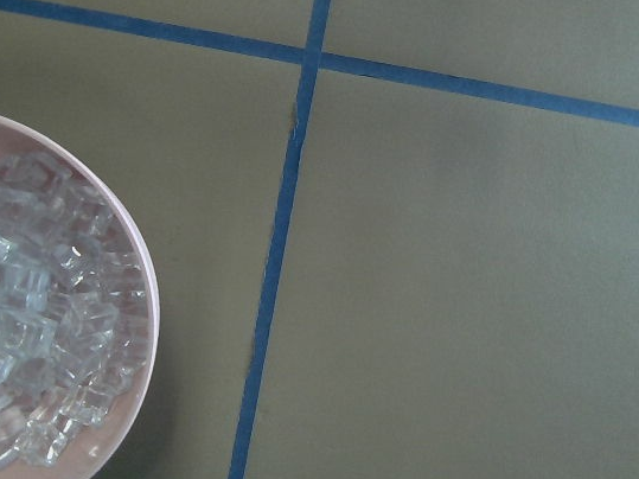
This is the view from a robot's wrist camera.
Find the depth of the spot at pixel (551, 58). Report lengths in inches.

14

What's the camera's distance to the spot at pixel (517, 1) (inches)?

14

Guess how far the spot at pixel (66, 383) is from the lens. Report lengths in inches.

12

Range to the spot at pixel (110, 444) (inches)?

10

Give me the range from the camera to the spot at pixel (413, 81). Report lengths in inches.

14

